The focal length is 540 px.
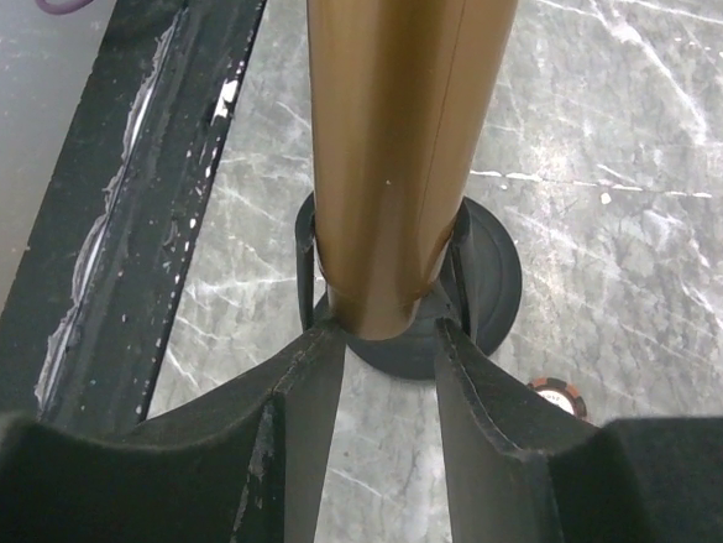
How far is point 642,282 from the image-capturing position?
0.296 meters

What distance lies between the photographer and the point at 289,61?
38.8 cm

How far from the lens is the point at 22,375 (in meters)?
0.354

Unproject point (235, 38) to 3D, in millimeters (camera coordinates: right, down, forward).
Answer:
(-93, -172, 402)

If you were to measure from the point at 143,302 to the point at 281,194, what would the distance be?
11.1 cm

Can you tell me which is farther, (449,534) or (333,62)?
(449,534)

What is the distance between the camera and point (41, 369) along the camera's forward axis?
353mm

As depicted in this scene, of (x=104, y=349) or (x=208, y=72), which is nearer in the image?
(x=104, y=349)

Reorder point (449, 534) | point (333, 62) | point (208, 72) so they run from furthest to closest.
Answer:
point (208, 72) > point (449, 534) > point (333, 62)

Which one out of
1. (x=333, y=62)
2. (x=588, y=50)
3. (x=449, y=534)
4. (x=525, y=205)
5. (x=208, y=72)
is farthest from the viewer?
(x=208, y=72)

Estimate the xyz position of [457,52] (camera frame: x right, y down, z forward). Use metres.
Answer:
(0.014, -0.031, 0.074)

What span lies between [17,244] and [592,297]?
1.241ft

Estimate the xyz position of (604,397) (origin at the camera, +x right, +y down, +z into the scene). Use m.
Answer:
(0.133, 0.069, 0.284)

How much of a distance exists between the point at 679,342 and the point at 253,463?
0.283m

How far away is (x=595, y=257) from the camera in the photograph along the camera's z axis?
0.305m

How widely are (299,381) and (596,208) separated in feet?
0.882

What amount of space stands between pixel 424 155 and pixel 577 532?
0.064 metres

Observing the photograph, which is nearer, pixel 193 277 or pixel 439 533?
pixel 439 533

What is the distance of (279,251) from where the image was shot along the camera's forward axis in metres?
0.348

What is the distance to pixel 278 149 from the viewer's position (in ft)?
1.212

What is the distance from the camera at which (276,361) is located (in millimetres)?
109

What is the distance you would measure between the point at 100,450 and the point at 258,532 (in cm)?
4.2

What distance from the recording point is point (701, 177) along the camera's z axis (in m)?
0.306
